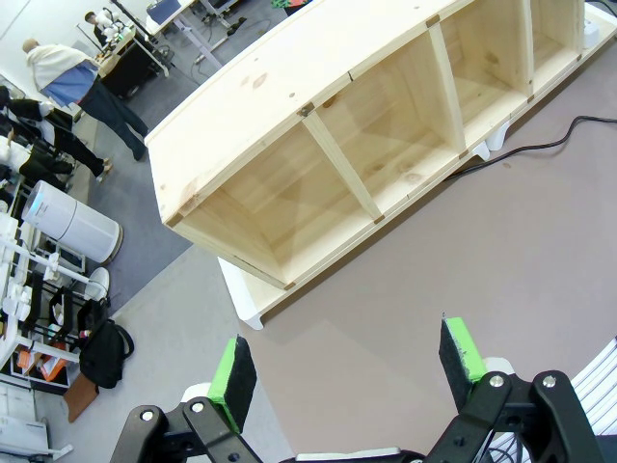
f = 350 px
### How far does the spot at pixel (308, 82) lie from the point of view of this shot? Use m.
0.37

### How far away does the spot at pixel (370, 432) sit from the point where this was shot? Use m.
0.49

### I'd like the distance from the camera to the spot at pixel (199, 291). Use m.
1.87

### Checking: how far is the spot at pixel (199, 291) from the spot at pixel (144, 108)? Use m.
2.42

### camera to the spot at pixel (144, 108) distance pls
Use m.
3.23

